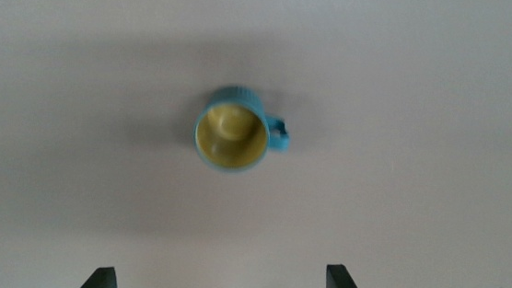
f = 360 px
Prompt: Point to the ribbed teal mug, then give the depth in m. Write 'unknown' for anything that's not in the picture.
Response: (232, 129), 0.476 m

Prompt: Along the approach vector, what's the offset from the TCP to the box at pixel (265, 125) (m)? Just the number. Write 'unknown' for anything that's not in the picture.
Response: unknown

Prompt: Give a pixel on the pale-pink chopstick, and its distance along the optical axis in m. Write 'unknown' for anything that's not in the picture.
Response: unknown

